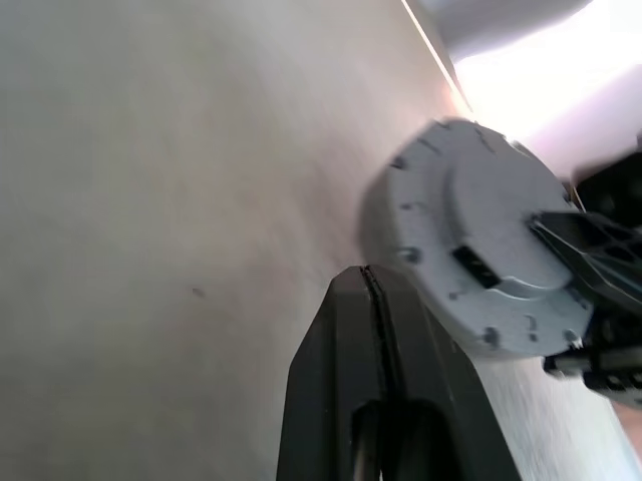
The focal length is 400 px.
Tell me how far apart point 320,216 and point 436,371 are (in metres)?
0.12

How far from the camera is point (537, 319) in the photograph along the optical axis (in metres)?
0.12

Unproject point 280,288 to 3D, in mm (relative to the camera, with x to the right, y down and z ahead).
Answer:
(-14, 15, 132)

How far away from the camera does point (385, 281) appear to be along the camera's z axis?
3.13 inches

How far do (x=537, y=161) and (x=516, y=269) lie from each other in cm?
6.3

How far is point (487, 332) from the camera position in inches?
4.47

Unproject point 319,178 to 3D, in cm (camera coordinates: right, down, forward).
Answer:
(-0.2, -3.0, 18.4)

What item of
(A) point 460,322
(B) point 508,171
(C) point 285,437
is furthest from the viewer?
(B) point 508,171

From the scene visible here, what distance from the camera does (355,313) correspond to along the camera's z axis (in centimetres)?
7.0

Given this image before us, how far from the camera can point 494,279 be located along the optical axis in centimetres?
11.6

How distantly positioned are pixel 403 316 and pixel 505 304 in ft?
0.21

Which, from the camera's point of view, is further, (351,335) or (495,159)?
(495,159)

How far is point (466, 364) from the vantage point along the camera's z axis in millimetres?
63

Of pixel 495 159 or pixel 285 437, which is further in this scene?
pixel 495 159

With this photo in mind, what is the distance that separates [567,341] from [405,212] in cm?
6.7

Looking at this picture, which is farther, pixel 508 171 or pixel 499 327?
pixel 508 171

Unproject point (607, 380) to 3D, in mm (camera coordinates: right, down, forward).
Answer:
(118, 57, 162)

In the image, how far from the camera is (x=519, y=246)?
0.12 meters

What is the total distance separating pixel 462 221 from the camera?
0.392ft

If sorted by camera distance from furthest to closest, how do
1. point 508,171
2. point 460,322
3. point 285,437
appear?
1. point 508,171
2. point 460,322
3. point 285,437

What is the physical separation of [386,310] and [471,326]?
5.3 cm

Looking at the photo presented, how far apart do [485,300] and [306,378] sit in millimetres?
76

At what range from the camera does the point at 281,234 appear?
14.6cm
